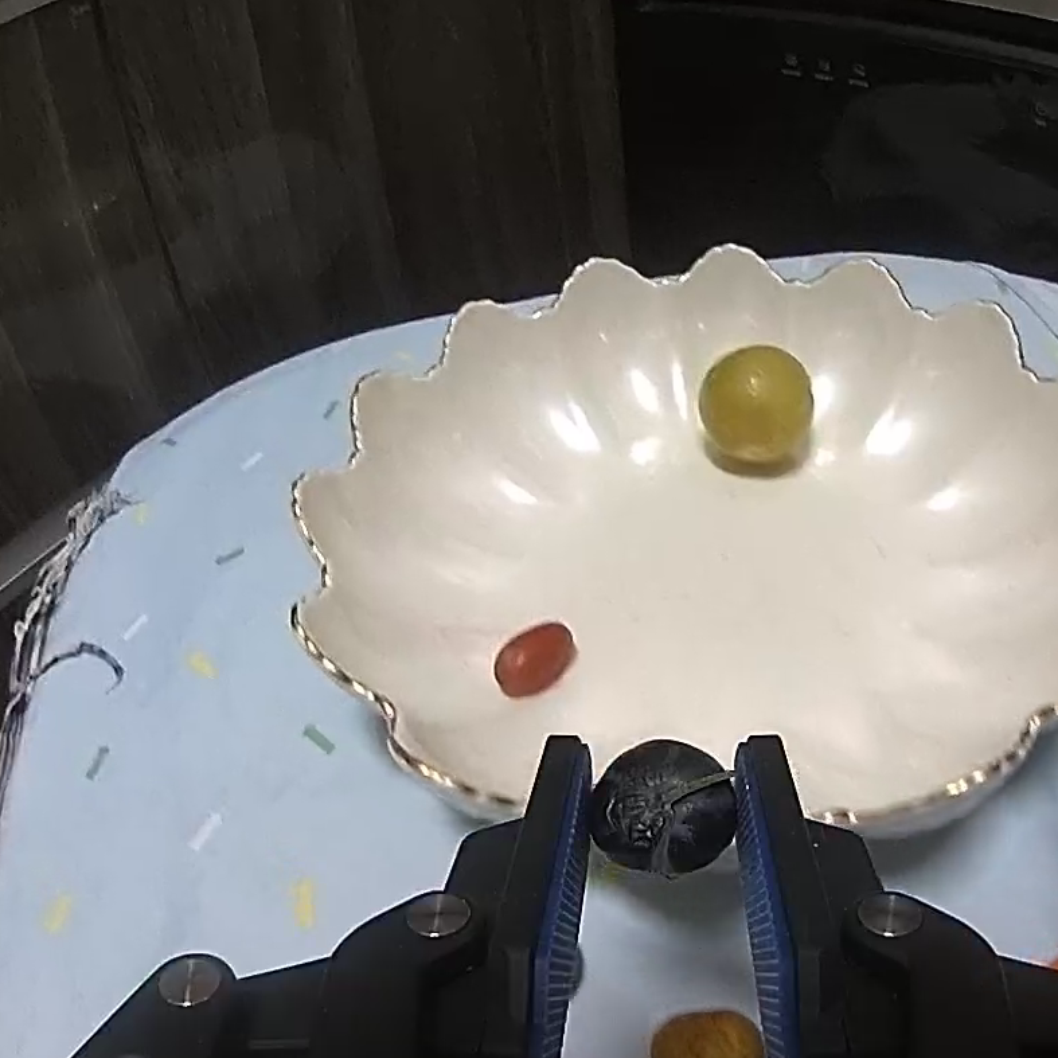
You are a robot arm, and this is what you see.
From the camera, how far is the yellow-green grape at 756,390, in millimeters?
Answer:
320 millimeters.
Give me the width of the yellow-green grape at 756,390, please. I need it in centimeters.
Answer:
4.6 centimeters.
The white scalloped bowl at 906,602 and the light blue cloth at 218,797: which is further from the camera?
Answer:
The white scalloped bowl.
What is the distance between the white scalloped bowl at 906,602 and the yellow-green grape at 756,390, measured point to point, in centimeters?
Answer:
10.2 centimeters.
